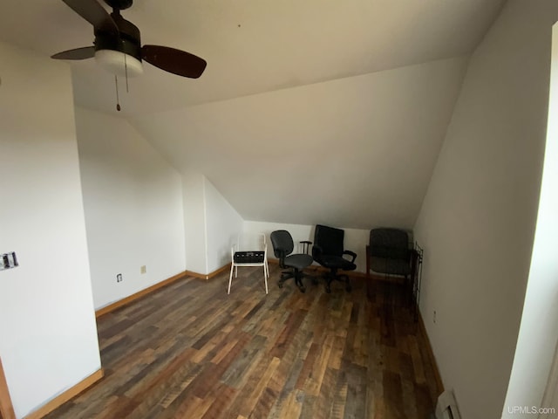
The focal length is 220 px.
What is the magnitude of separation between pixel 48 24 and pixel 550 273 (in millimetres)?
2591

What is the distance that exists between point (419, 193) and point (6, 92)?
360 cm

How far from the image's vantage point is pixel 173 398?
1620mm

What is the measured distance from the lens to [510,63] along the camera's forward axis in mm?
1025

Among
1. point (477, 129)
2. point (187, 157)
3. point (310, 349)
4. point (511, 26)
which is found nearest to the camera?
point (511, 26)

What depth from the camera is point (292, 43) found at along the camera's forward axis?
4.27 feet

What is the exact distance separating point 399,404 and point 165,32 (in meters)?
2.84

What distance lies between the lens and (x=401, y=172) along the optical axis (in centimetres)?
246

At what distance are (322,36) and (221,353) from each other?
8.39 feet

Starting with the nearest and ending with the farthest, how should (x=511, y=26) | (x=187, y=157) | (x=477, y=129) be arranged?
1. (x=511, y=26)
2. (x=477, y=129)
3. (x=187, y=157)

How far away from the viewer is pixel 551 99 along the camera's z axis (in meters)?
0.79

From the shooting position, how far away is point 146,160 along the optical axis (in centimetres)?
304

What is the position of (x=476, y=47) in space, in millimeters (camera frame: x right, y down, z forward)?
(1205, -987, 1358)

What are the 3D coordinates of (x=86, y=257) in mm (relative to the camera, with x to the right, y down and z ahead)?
(-1486, 367, 1721)

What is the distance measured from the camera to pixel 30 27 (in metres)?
1.21

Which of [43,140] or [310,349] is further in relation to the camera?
[310,349]

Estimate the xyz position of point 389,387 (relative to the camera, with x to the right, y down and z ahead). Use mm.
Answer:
(855, 1375, 1725)

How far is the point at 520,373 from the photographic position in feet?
2.91

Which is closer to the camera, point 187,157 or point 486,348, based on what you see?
point 486,348

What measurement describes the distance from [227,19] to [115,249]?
2.81 meters

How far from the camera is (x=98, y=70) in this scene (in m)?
1.67

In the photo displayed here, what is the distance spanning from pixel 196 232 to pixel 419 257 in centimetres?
314

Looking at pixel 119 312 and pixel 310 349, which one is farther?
pixel 119 312
